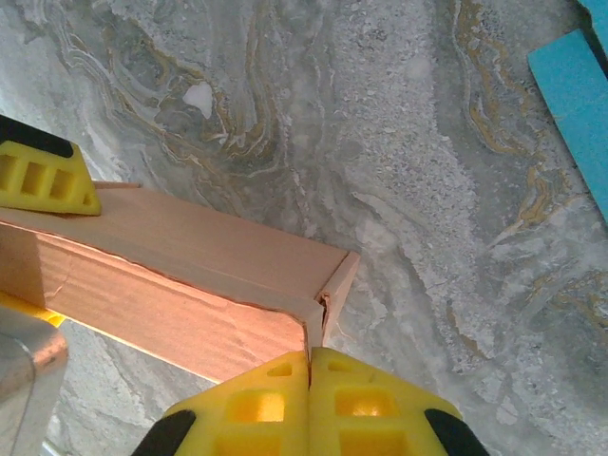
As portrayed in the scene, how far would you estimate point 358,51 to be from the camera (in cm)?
20.1

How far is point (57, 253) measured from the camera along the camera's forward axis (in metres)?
0.123

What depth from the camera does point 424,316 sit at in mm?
212

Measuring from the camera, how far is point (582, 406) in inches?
7.81

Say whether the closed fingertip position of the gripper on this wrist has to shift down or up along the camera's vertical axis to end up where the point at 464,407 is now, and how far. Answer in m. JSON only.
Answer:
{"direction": "down", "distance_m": 0.068}

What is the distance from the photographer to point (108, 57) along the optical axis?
23.5 cm

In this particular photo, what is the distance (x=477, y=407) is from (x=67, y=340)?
28.4cm

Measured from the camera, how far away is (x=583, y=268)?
0.621ft

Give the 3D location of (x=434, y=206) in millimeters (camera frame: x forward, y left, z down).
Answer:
(202, -71, -12)

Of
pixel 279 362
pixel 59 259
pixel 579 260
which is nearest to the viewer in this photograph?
pixel 279 362

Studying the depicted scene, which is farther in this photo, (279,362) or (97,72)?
(97,72)

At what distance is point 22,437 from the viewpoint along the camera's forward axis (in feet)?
0.207

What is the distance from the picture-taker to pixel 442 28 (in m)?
0.190

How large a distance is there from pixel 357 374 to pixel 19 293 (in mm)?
132

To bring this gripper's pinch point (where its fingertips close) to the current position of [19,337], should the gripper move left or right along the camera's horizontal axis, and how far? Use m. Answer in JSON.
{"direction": "left", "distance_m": 0.048}

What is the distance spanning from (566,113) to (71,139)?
294mm

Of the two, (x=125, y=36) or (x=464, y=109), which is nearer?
(x=464, y=109)

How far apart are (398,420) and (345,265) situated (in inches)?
4.66

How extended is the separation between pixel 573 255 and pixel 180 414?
0.672ft

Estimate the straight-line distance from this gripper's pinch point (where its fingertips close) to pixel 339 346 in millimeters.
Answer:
139

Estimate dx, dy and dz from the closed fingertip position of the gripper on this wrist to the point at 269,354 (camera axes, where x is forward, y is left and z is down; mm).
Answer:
(12, 11, 0)

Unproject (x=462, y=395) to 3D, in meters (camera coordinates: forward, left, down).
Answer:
(0.213, -0.091, 0.097)

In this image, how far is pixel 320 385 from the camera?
7.3 cm

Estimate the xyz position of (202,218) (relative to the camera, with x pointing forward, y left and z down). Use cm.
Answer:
(19.6, 5.4, -0.6)

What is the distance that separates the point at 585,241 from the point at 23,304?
0.253m

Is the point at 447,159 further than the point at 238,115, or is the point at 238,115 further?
the point at 238,115

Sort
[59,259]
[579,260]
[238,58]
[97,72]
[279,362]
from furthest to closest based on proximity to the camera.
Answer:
[97,72] > [238,58] > [579,260] > [59,259] > [279,362]
